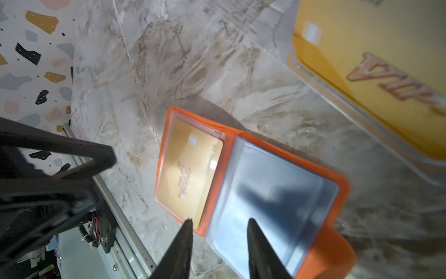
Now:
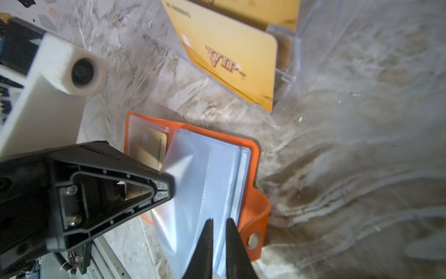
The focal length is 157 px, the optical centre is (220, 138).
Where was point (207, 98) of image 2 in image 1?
[304, 112]
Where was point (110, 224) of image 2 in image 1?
moved
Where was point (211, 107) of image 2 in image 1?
[308, 125]
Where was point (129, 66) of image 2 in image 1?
[178, 46]
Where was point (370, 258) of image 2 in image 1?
out of view
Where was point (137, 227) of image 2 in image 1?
[175, 231]
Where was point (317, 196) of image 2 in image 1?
out of view
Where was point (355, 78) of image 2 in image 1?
out of view
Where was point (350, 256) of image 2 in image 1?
out of view
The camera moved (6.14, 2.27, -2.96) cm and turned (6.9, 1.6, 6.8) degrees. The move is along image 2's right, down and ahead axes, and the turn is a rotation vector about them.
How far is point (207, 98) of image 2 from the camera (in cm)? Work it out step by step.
In image 1: (304, 112)
Lens distortion: small
Without the rotation = (304, 112) rotated by (-6.9, -1.6, -6.8) degrees = (295, 122)
Parallax in x = 295 - 207 = 88 px
Pixels from centre = 295 - 220 = 75 px
Depth = (focal length * move right - pixels from centre * move ahead) / parallax = (157 * 6.14 - 75 * (-2.96)) / 88 = (963.98 - (-222)) / 88 = 1185.98 / 88 = 13.5 cm
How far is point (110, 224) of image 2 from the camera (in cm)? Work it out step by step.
In image 1: it moved, so can't triangulate
Estimated depth: about 11.6 cm
